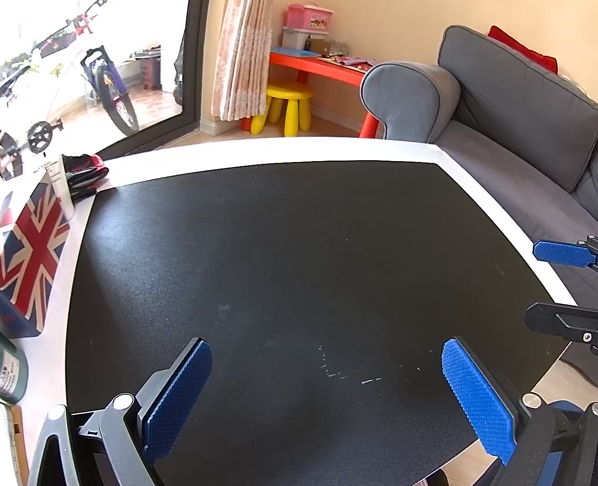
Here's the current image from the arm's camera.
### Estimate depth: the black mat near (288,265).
approx. 11.6 in

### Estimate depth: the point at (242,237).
approx. 12.4 in

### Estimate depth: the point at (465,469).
approx. 18.0 in

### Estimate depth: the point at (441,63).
approx. 35.1 in

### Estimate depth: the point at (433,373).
approx. 8.8 in

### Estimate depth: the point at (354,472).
approx. 6.2 in

